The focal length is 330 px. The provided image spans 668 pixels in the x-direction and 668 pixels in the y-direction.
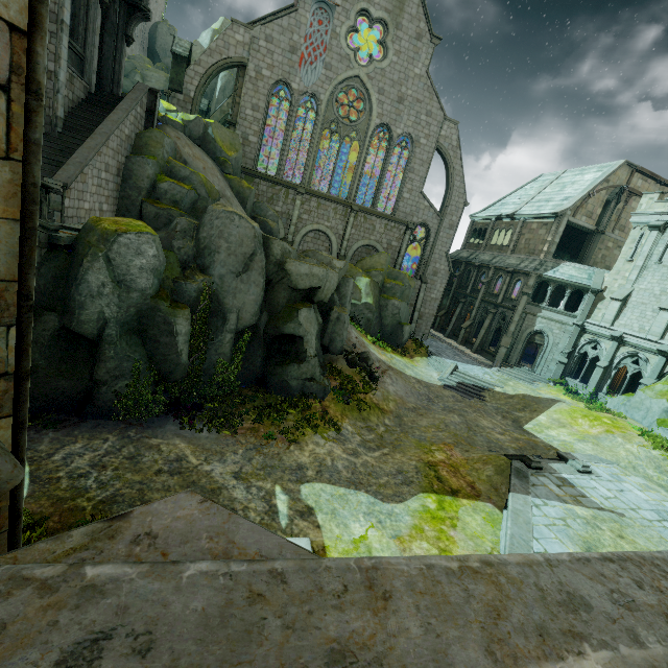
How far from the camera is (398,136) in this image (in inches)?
1141

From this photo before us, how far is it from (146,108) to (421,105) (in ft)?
72.1

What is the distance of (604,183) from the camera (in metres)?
30.0

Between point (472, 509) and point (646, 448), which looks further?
point (646, 448)

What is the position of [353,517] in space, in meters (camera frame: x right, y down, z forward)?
(0.62, 5.84, 10.64)

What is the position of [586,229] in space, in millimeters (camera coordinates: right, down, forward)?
(23266, -9682, 30828)

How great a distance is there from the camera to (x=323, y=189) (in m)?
63.2

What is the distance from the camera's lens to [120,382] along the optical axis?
1191cm

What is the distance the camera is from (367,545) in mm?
9648

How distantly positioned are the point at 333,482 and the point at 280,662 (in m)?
11.6

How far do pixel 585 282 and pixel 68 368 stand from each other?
35.4 meters

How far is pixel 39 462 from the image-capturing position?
9.44 m

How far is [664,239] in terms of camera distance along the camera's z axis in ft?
81.2

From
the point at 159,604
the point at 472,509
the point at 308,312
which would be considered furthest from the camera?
the point at 308,312

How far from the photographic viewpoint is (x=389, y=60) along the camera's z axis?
27094 mm

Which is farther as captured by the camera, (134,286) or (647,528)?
(647,528)

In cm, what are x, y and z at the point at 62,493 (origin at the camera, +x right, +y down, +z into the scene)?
(-694, 406, 852)

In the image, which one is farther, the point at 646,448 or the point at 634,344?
the point at 634,344

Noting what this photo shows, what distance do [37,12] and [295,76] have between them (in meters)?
29.4

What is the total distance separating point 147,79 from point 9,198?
52472 millimetres

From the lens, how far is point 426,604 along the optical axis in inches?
67.1

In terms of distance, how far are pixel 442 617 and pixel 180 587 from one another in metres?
1.27

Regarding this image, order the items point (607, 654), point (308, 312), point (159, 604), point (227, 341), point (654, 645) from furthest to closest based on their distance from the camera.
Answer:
point (308, 312)
point (227, 341)
point (654, 645)
point (607, 654)
point (159, 604)
